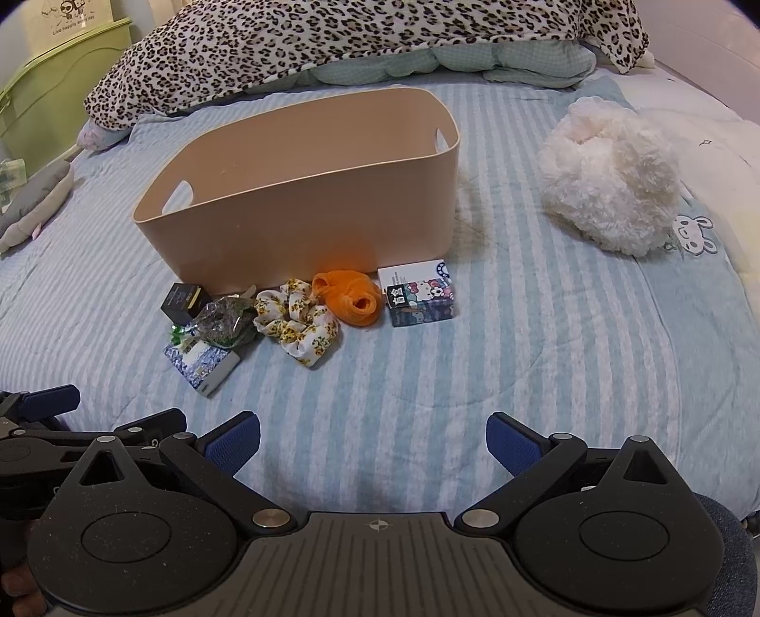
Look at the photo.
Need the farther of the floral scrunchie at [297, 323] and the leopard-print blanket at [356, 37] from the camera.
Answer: The leopard-print blanket sits farther back.
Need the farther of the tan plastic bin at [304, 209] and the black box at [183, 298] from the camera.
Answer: The black box sits farther back.
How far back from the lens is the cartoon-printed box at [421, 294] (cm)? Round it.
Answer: Somewhere near 26 cm.
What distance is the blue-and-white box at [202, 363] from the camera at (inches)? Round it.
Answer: 10 in or so.
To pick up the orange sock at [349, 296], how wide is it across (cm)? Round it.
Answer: Around 4 cm, I'd say.
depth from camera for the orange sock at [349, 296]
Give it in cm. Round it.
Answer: About 27 cm from the camera.
